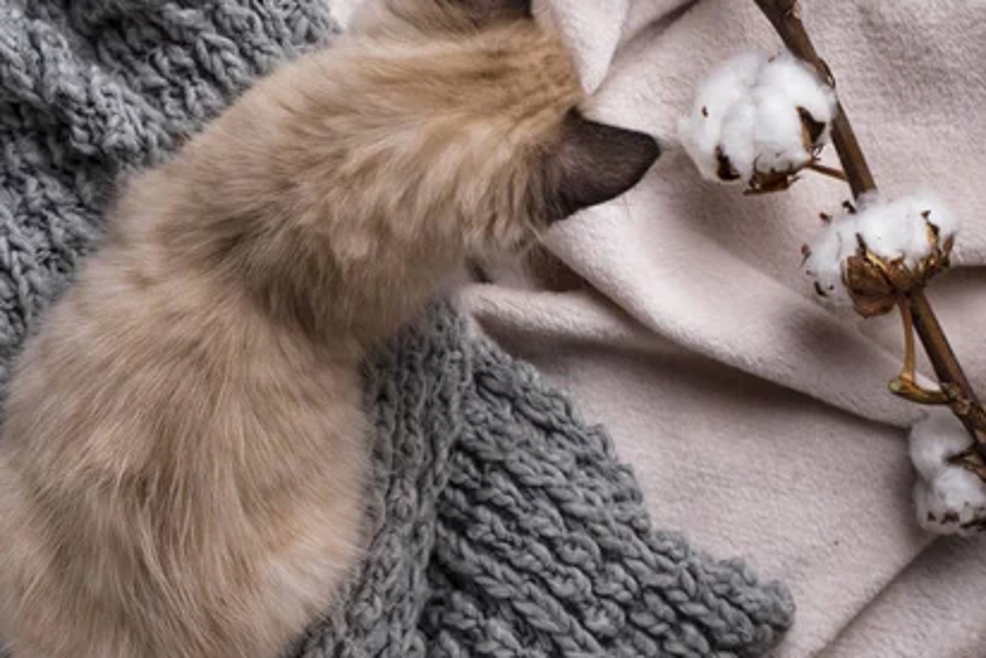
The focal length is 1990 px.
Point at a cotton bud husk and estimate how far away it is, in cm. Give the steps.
Location: (881, 252)
Edge pixels: (814, 283), (956, 216)
Apparent size = sqrt((956 - 814)^2 + (283 - 216)^2) = 157 px
Real size: about 4.5 cm
Distance = focal length * real size / apparent size = 1990 * 4.5 / 157 = 57.0 cm
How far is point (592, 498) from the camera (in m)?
0.60
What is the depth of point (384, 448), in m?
0.60
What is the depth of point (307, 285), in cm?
55.4
